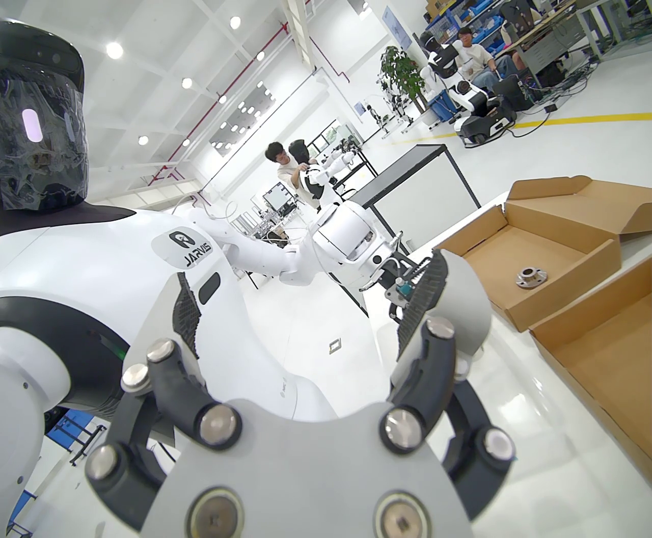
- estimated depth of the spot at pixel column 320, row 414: 18.1 in
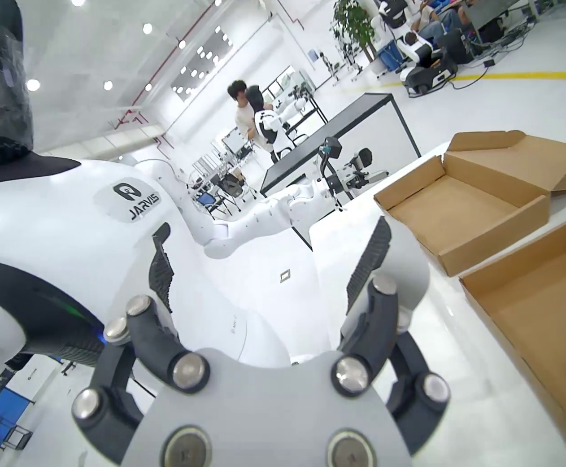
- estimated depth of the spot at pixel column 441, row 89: 111.0 in
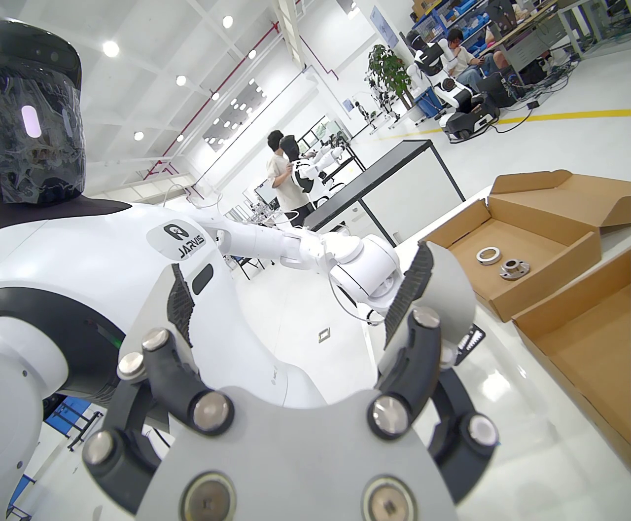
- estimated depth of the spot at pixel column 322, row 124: 211.5 in
